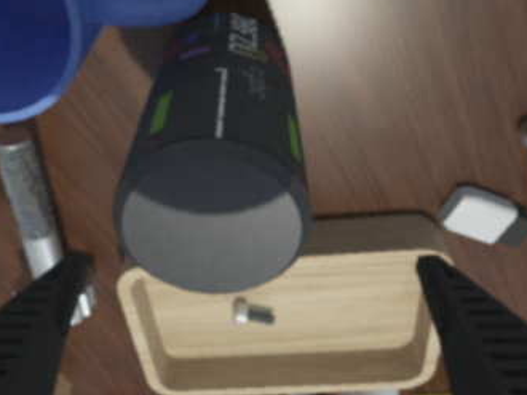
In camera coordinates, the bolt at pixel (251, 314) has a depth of 36 centimeters.
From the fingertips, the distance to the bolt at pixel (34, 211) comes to 19 centimeters.
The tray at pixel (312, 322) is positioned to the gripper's right.
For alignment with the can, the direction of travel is left.
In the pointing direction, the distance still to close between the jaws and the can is 3 centimeters.
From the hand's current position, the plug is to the right.
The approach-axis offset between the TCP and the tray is 14 centimeters.
